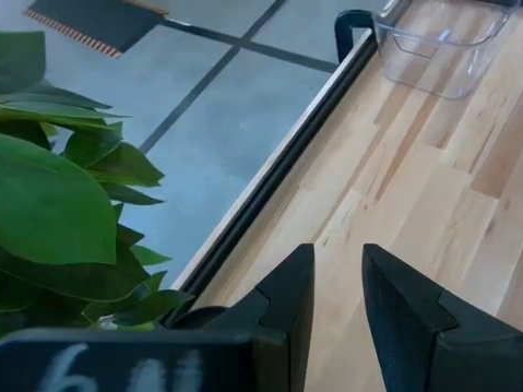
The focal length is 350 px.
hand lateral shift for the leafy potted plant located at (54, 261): Left: 7.4cm.
